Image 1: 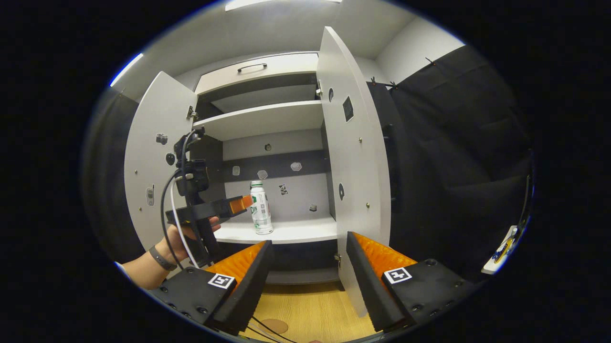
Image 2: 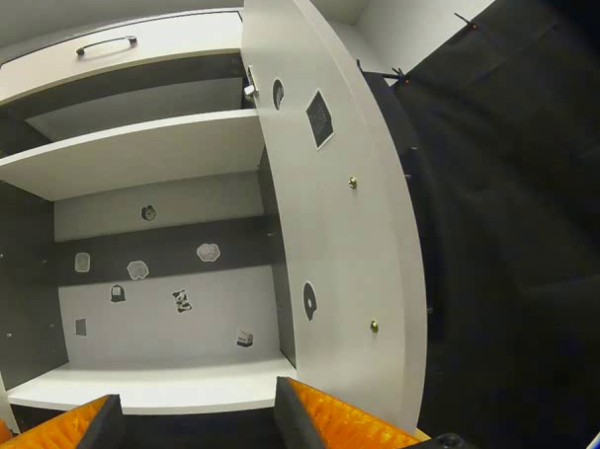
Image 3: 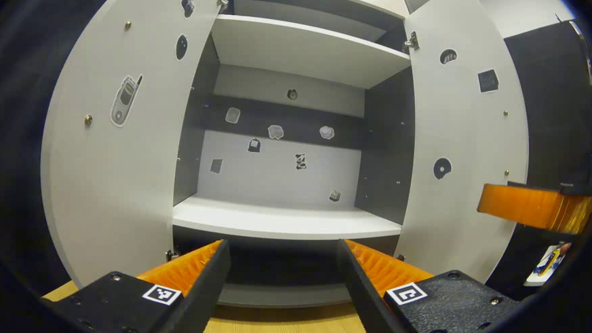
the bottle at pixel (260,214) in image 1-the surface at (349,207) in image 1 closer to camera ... surface at (349,207) in image 1
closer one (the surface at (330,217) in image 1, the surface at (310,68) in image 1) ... surface at (310,68) in image 1
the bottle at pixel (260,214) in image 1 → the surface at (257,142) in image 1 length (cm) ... 40.8
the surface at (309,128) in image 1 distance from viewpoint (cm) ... 70.8
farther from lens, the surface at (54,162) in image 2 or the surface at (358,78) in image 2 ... surface at (54,162) in image 2
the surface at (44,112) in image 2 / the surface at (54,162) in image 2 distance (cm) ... 17.8
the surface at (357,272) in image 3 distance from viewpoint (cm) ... 10.6
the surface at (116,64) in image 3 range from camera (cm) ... 11.9
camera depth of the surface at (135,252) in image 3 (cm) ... 19.5
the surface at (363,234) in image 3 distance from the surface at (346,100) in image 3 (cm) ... 46.2
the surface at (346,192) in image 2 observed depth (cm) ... 20.6
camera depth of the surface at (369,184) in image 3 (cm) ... 61.6
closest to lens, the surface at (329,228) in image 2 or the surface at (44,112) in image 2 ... surface at (329,228) in image 2
